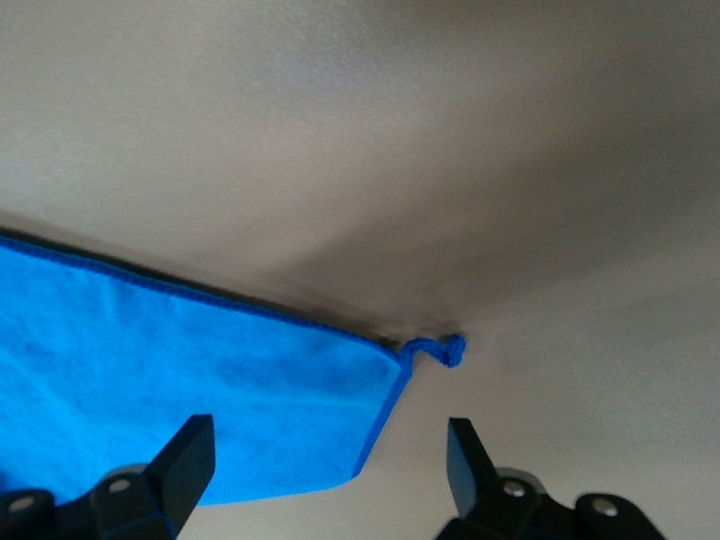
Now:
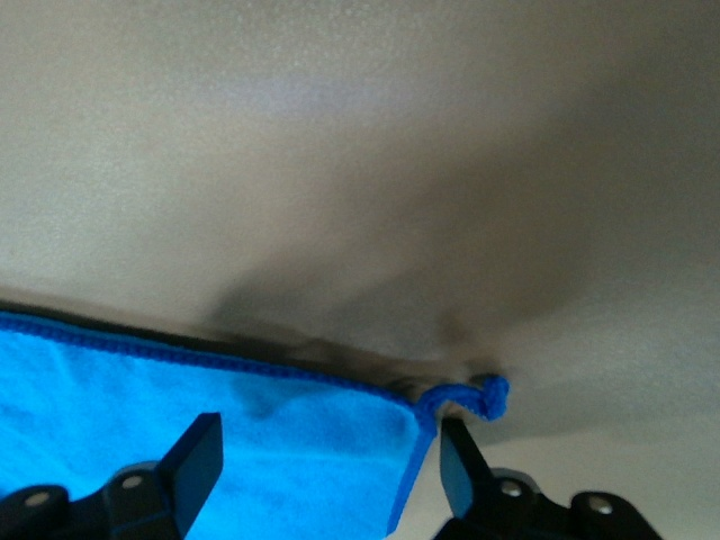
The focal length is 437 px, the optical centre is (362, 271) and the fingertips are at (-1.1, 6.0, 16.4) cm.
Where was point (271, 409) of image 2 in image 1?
[282, 356]
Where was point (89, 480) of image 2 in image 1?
[92, 421]
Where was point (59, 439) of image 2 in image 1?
[74, 378]
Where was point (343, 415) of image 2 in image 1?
[339, 363]
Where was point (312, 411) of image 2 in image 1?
[315, 359]
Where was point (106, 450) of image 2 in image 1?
[118, 391]
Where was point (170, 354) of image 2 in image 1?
[215, 301]
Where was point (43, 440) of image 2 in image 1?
[56, 379]
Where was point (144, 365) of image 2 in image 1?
[183, 311]
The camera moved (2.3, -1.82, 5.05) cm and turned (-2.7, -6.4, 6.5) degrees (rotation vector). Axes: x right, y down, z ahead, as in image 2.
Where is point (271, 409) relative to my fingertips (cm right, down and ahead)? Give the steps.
Same point in image 1: (282, 356)
Lens distortion: small
Without the rotation = (282, 356) rotated by (2.7, 6.4, -6.5) degrees = (341, 339)
Shift in x = 341 − 271 = 70 px
Pixels from centre = 341 − 362 = -21 px
Depth = (focal length × move right − pixels from centre × move ahead) ÷ shift = (437 × 2.3 − (-21) × 5.05) ÷ 70 = (1005.1 − (-106.05)) ÷ 70 = 1111.15 ÷ 70 = 15.9 cm
Right of the camera = (x − centre x) × depth ÷ focal length = (271 − 362) × 15.9 ÷ 437 = -3.3 cm
Down from the camera = (y − centre y) × depth ÷ focal length = (409 − 271) × 15.9 ÷ 437 = 5.0 cm
From the fingertips = (right, down, depth) − fingertips = (-3.3, 5.0, 15.9) − (-1.1, 6.0, 16.4) = (-2.2, -1.0, -0.5) cm
Would closing now pinch that exact spot? maybe
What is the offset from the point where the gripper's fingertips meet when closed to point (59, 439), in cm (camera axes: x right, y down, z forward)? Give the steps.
Same point in image 1: (74, 378)
Lens distortion: small
Without the rotation = (74, 378) rotated by (2.7, 6.4, -6.5) degrees = (154, 377)
Shift in x = 154 − 59 = 95 px
Pixels from centre = 154 − 362 = -208 px
Depth = (focal length × move right − pixels from centre × move ahead) ÷ shift = (437 × 2.3 − (-208) × 5.05) ÷ 95 = (1005.1 − (-1050.4)) ÷ 95 = 2055.5 ÷ 95 = 21.6 cm
Right of the camera ≈ -15.2 cm
Down from the camera ≈ 8.4 cm
From the fingertips = (right, down, depth) − fingertips = (-15.2, 8.4, 21.6) − (-1.1, 6.0, 16.4) = (-14.1, 2.4, 5.2) cm
Would closing now pinch that exact spot? no
